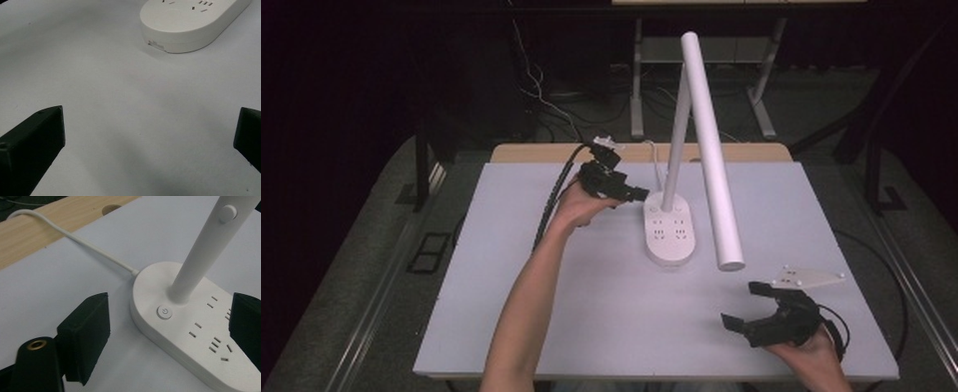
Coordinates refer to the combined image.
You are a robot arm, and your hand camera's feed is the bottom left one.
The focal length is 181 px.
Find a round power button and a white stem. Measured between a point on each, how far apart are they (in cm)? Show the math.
Round power button: at (164, 312), depth ≈ 18.5 cm
White stem: at (209, 246), depth ≈ 12.9 cm
Difference in the image plane ≈ 6.1 cm
Depth difference = 18.5 - 12.9 = 5.6 cm
Distance = sqrt(difference in the image plane^2 + depth difference^2) = sqrt(6.1^2 + 5.6^2) = 8.3 cm
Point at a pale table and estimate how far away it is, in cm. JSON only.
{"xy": [60, 288], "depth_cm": 21.0}
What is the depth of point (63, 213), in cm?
30.7
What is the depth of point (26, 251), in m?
0.252
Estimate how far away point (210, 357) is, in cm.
17.3
